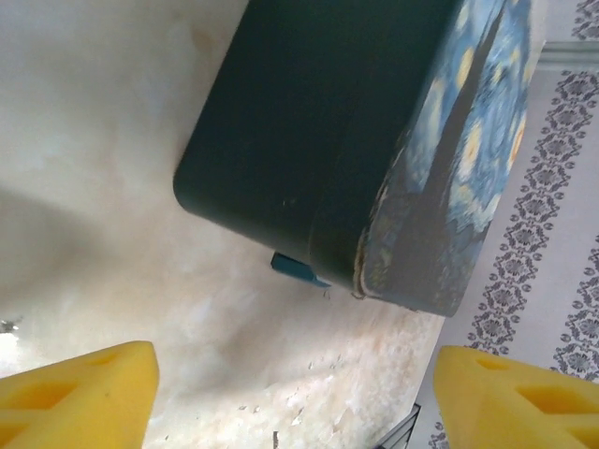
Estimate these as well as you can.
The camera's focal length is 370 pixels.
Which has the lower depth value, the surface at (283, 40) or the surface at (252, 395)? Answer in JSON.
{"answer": "surface at (283, 40)"}

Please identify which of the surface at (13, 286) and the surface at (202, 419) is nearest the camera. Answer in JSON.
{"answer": "surface at (13, 286)"}

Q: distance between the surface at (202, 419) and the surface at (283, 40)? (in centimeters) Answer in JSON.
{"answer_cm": 16.8}

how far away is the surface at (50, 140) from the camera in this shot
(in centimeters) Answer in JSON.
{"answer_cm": 9.3}

